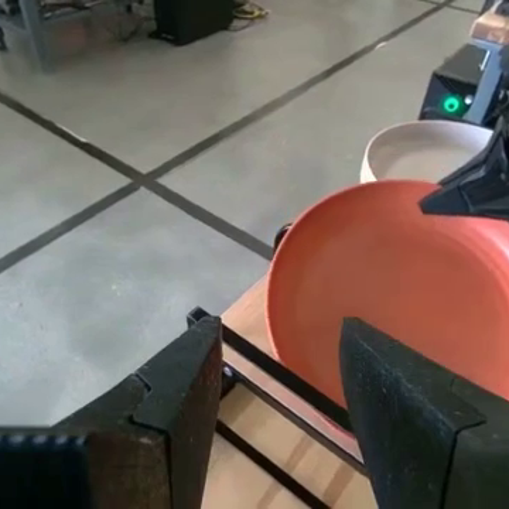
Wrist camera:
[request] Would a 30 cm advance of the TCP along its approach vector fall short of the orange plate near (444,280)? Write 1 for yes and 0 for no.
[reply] 0
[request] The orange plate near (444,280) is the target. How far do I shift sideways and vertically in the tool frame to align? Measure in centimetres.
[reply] right: 14.5, then down: 8.2
